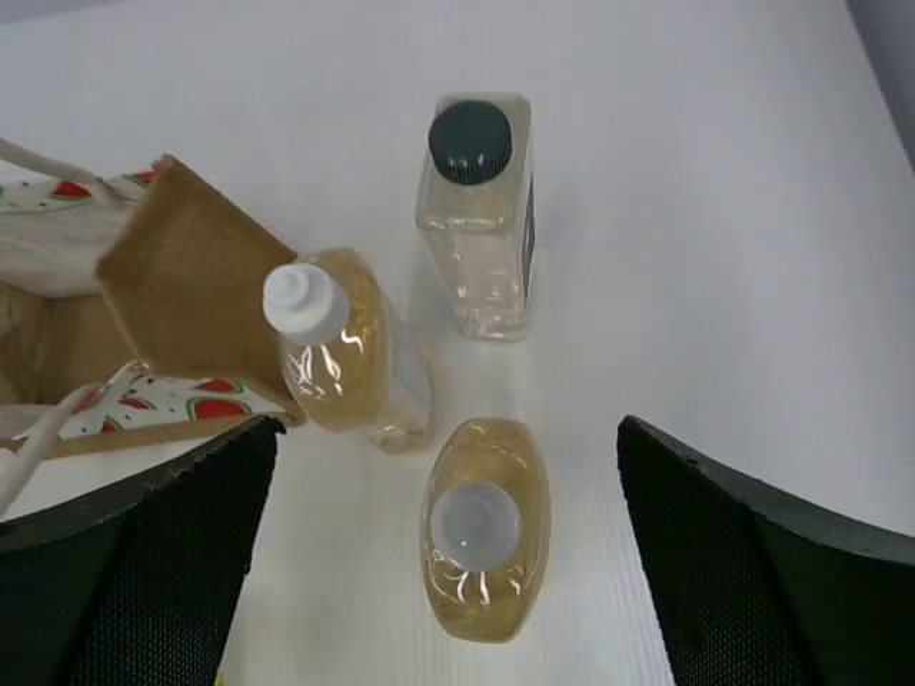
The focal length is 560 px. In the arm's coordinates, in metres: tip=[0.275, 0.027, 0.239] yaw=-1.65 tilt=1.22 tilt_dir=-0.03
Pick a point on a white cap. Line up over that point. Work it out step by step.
White cap: pixel (306, 306)
Where the gripper would land: (474, 462)
Error right in the image ~ -0.062 m
Error up in the image ~ 0.058 m
Image right, in the arm's axes = (cos(yaw), sin(yaw)) = (cos(-1.65), sin(-1.65)) = (-0.079, -0.997)
Image up, in the arm's axes = (-sin(yaw), cos(yaw)) = (0.997, -0.079)
Move = error right * image right + error up * image up = -0.062 * (-0.079, -0.997) + 0.058 * (0.997, -0.079) = (0.063, 0.057) m
New position = tip + move = (0.275, 0.027) + (0.063, 0.057) = (0.338, 0.084) m
Length of the move = sqrt(0.063**2 + 0.057**2) = 0.085 m
Lined up already (within 0.02 m)? 0.085 >= 0.02, so no
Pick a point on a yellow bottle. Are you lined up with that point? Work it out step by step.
Yellow bottle: pixel (483, 536)
Where the gripper would land: (474, 462)
Error right in the image ~ 0.005 m
Error up in the image ~ -0.028 m
Image right, in the arm's axes = (cos(yaw), sin(yaw)) = (cos(-1.65), sin(-1.65)) = (-0.079, -0.997)
Image up, in the arm's axes = (-sin(yaw), cos(yaw)) = (0.997, -0.079)
Move = error right * image right + error up * image up = 0.005 * (-0.079, -0.997) + (-0.028) * (0.997, -0.079) = (-0.028, -0.003) m
New position = tip + move = (0.275, 0.027) + (-0.028, -0.003) = (0.247, 0.024) m
Length of the move = sqrt((-0.028)**2 + (-0.003)**2) = 0.028 m
Lined up (within 0.02 m)? 0.028 >= 0.02, so no
